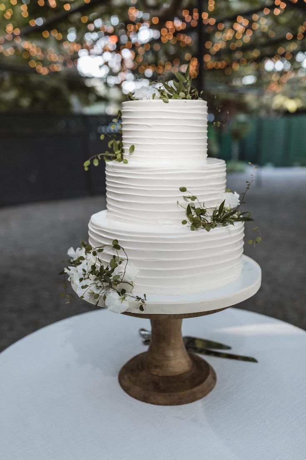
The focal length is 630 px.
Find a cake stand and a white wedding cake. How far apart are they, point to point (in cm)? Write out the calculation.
Cake stand: pixel (169, 347), depth ≈ 109.3 cm
White wedding cake: pixel (160, 197), depth ≈ 99.4 cm
Offset in the image plane ≈ 25.4 cm
Depth offset = 109.3 - 99.4 = 9.9 cm
Distance = √(offset in the image plane² + depth offset²) = √(25.4² + 9.9²) = 27.3 cm
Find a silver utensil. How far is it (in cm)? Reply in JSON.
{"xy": [202, 347], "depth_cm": 117.5}
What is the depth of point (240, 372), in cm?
110.3
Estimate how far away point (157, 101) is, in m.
1.01
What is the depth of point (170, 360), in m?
1.09
